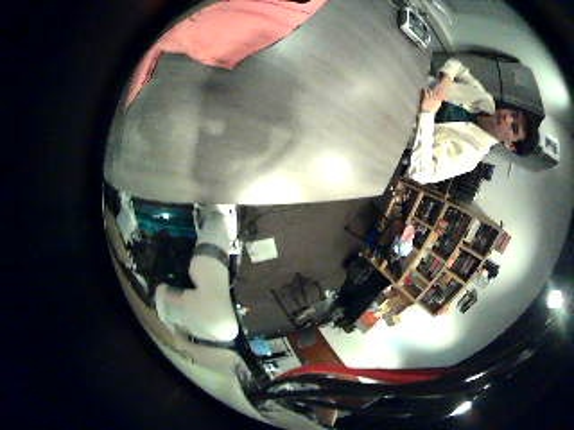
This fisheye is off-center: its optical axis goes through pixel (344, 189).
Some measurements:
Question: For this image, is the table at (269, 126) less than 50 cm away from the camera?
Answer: yes

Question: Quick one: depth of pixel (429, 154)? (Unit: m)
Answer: Maybe 0.507 m.

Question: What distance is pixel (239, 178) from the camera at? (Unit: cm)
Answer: It's roughly 23.9 cm from the lens.

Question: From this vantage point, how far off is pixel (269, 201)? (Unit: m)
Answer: It's roughly 0.298 m from the lens.

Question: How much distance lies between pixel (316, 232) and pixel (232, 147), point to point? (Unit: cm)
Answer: Looks like 137.7 cm.

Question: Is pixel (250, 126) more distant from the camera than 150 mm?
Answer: yes

